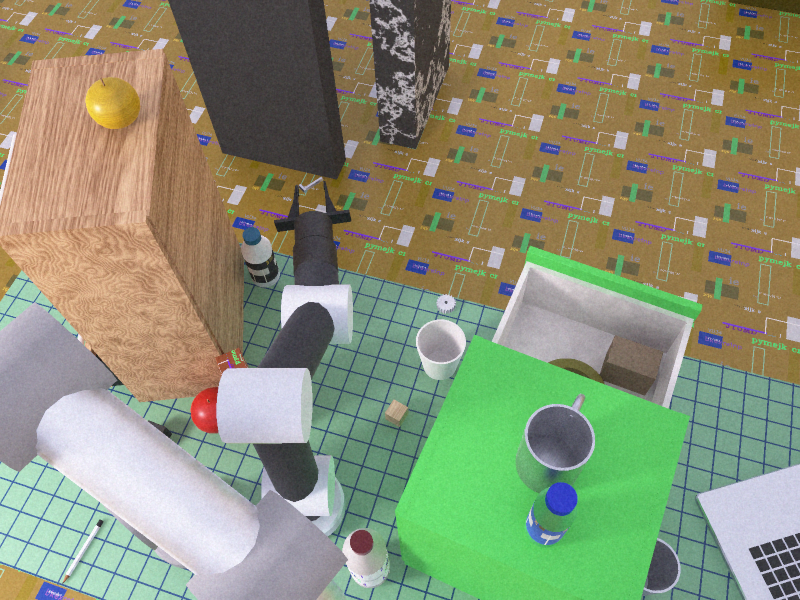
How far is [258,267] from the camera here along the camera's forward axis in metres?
1.29

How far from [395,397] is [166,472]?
659 mm

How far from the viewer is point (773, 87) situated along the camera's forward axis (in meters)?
2.47

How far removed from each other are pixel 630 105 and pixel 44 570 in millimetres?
2165

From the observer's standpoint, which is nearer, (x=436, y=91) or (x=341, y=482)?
(x=341, y=482)

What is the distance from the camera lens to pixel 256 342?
4.226ft

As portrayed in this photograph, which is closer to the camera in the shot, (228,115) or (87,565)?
(87,565)

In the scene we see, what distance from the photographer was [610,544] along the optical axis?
815 millimetres

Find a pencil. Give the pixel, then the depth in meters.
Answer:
[83,550], 1.108 meters

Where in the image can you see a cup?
(440, 348)

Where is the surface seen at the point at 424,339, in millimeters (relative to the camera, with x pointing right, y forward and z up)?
(41, 1215, -66)

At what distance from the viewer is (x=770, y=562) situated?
1.06 meters

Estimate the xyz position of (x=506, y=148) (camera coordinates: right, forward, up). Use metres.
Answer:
(0.348, 2.365, 0.495)

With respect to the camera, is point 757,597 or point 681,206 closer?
point 757,597

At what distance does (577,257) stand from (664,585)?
1275mm

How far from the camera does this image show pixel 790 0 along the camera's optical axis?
8.573 feet

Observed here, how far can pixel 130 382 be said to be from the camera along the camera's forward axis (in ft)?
3.83

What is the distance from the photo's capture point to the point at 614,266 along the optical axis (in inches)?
83.57

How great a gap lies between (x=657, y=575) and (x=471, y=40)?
2085 mm
